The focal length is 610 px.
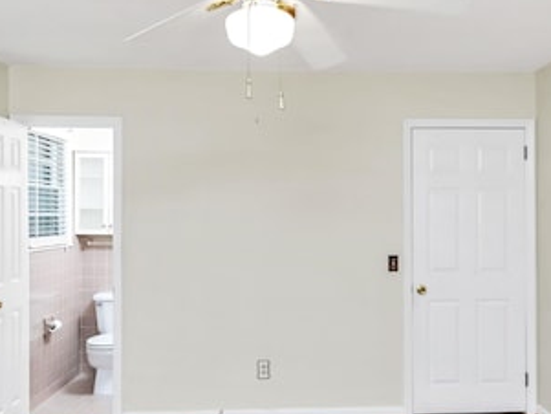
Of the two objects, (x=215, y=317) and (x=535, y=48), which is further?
(x=215, y=317)

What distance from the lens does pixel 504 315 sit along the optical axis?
4086 mm

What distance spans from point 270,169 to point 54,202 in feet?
6.97

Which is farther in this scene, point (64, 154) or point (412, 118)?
point (64, 154)

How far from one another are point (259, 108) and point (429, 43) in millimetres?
1277

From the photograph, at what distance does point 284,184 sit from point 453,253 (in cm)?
126

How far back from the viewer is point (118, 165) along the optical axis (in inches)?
165

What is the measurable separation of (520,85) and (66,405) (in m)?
4.05

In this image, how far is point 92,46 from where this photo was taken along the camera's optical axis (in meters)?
3.68

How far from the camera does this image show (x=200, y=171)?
4.18m

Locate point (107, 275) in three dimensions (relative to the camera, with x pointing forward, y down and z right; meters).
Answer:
(5.78, 0.64, -1.53)

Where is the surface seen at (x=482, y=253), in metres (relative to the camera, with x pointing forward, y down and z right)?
(4.10, 0.33, 1.45)

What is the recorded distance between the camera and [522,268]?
161 inches

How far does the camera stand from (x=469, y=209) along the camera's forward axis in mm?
4111

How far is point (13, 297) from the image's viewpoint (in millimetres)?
3965

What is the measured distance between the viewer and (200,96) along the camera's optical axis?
421cm

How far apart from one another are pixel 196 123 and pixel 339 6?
1.60 metres

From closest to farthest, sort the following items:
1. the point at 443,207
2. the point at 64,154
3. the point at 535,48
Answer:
1. the point at 535,48
2. the point at 443,207
3. the point at 64,154

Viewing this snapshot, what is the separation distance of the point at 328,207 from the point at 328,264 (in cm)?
39

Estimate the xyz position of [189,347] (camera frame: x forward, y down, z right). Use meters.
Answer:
(4.14, 0.95, -0.57)

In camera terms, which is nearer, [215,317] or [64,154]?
[215,317]

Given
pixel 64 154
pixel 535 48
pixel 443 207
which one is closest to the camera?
pixel 535 48

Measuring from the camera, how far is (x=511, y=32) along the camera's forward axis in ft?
10.5
